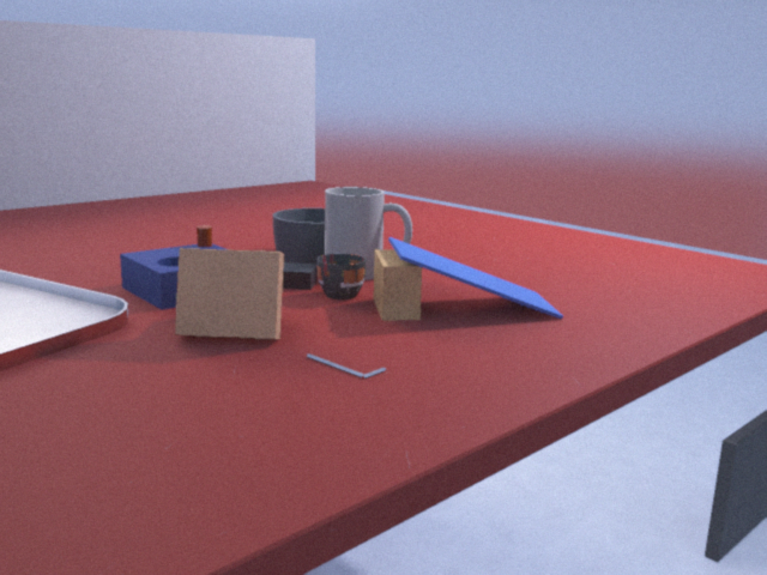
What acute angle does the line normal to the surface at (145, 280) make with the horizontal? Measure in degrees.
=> 0 deg.
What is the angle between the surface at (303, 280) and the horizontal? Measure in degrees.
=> 90 deg.
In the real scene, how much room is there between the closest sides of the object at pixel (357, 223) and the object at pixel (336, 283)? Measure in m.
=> 0.04 m.
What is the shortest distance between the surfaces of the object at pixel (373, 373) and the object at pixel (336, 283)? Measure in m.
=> 0.17 m.
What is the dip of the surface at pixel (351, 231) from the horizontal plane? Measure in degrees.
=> 90 deg.
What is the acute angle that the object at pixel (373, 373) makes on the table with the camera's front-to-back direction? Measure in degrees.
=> 48 deg.
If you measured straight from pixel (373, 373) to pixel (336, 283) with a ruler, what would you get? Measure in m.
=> 0.22 m.
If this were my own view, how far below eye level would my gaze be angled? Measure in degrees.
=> 16 deg.
